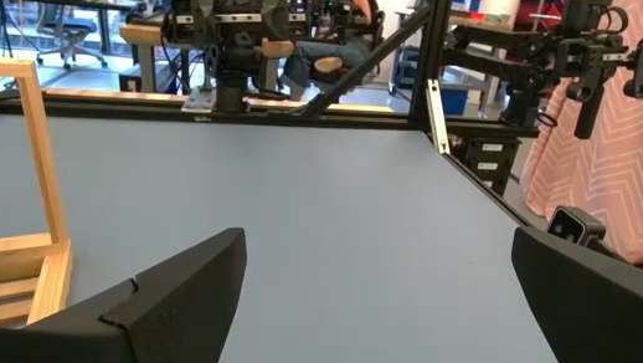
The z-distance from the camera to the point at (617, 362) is 7.0 cm.
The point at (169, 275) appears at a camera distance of 7.8 cm.
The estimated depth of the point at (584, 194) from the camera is 219.5 cm.
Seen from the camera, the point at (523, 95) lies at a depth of 88.8 cm.
